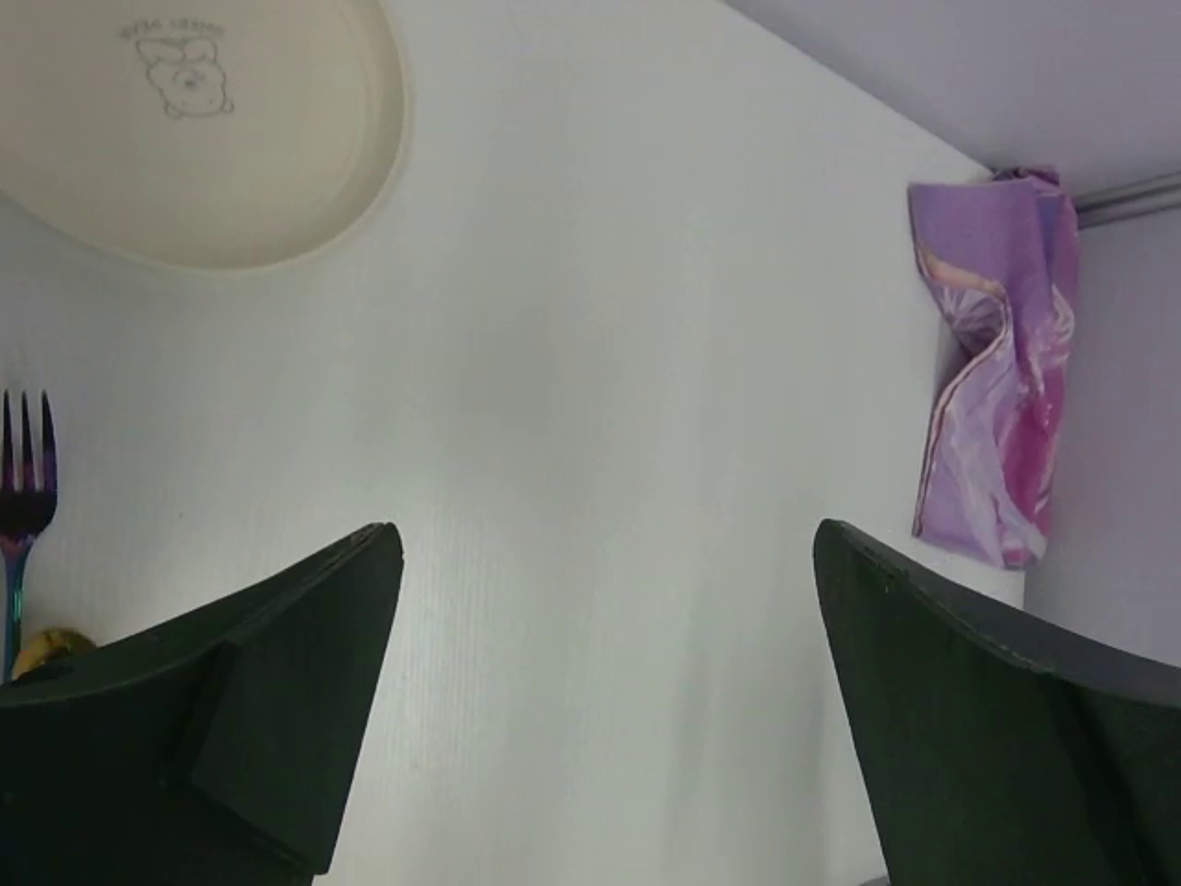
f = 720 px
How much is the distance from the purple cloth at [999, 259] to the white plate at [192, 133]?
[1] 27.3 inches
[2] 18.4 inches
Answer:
1
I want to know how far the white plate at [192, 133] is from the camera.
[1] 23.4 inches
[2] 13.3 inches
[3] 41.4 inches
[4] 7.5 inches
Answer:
2
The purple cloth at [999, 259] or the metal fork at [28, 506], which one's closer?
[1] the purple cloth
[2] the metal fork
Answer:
2
